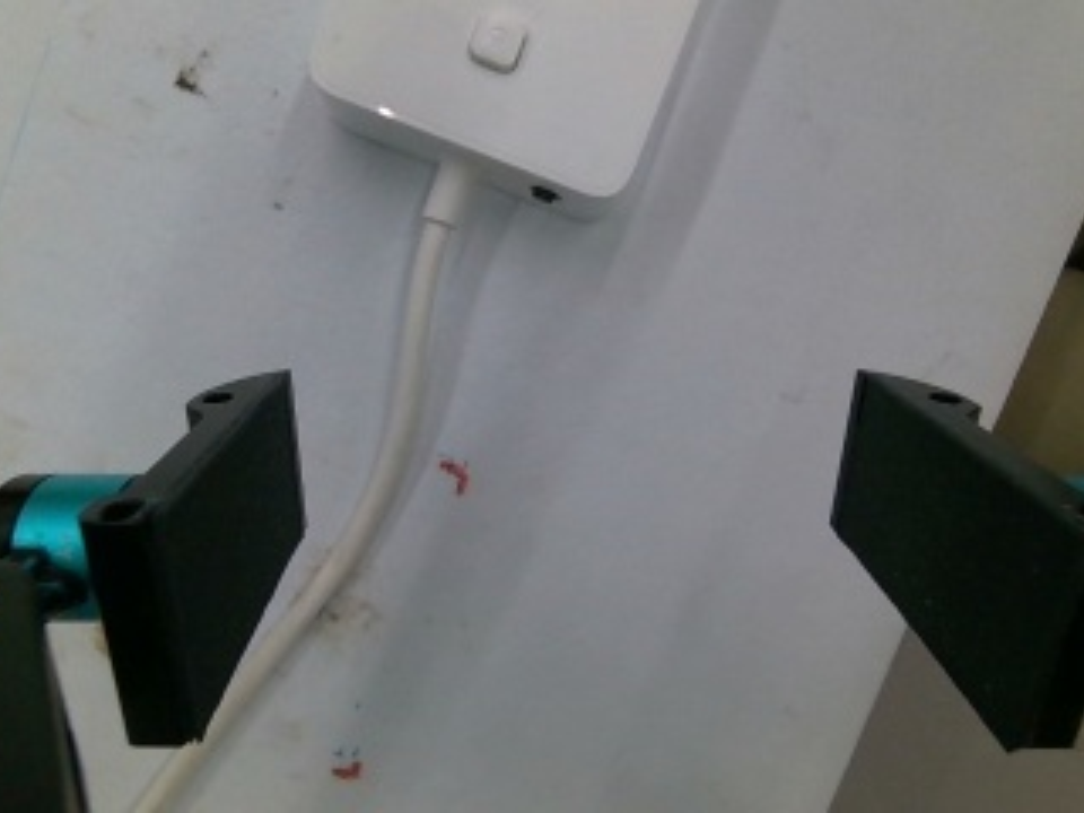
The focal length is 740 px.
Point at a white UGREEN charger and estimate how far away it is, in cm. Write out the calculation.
Location: (516, 86)
Endpoints: (333, 108), (658, 108)
Size in pixels = 658 - 333 = 325 px
Real size ~ 8.3 cm
Distance from the camera = focal length * real size / size in pixels = 740 * 8.3 / 325 = 18.9 cm
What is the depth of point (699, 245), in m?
0.214
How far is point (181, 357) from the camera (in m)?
0.215
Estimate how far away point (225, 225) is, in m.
0.212
